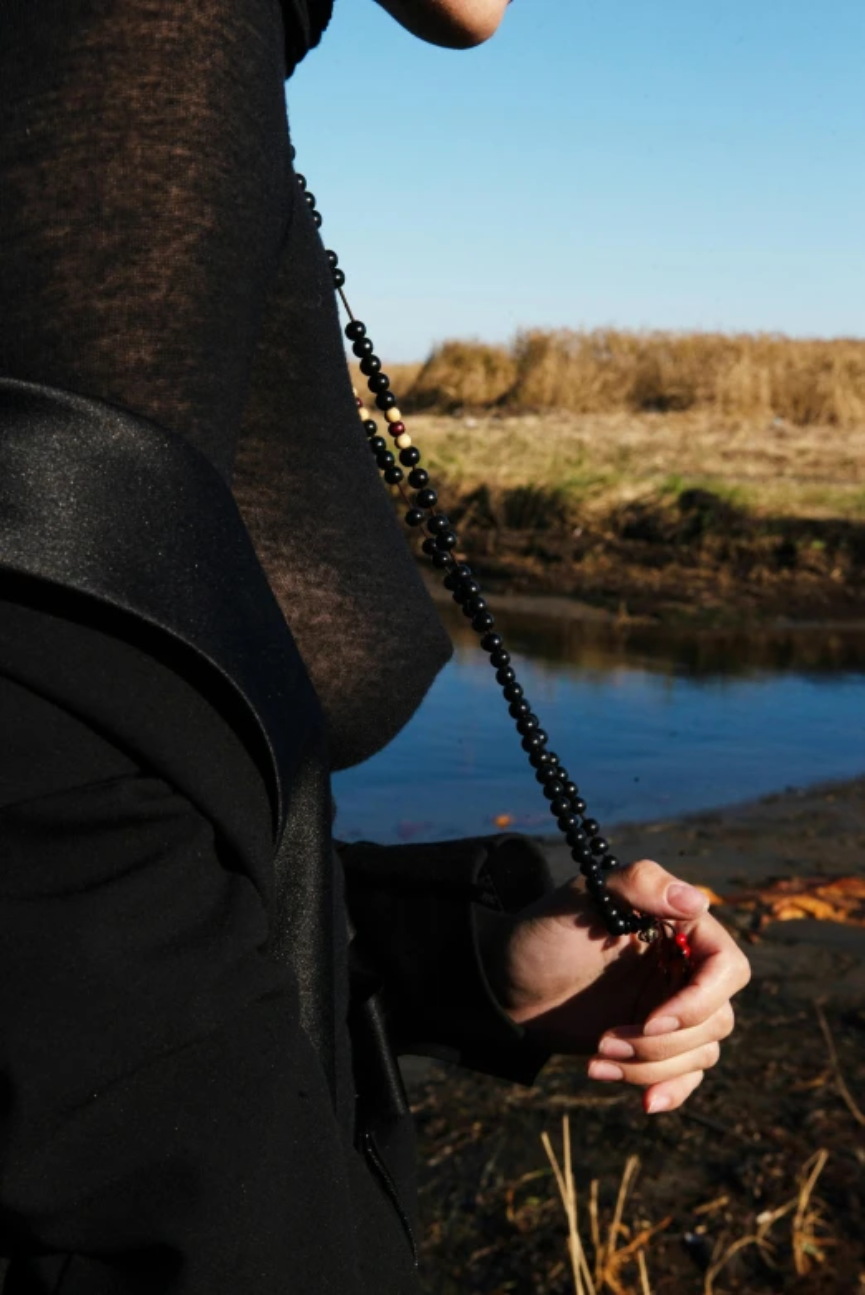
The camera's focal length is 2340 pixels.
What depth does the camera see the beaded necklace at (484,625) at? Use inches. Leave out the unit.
41.9
